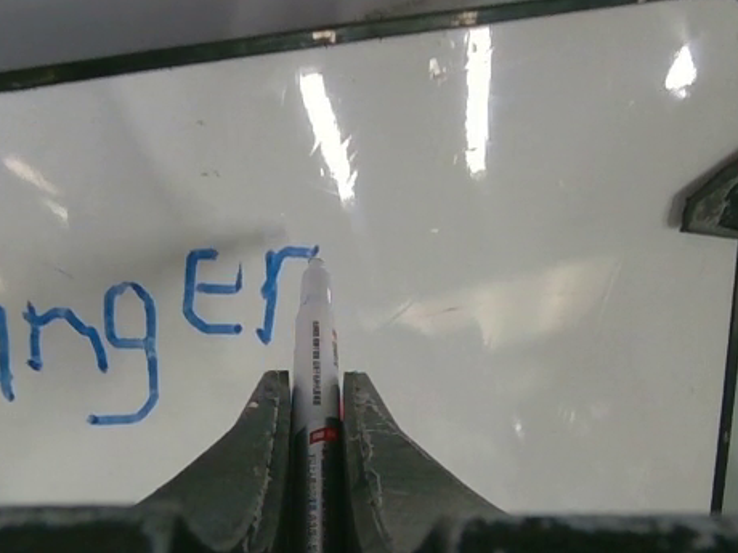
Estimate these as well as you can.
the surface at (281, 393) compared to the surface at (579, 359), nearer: the surface at (281, 393)
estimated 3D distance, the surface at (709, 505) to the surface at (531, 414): 11 cm
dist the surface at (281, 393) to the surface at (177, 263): 11 cm
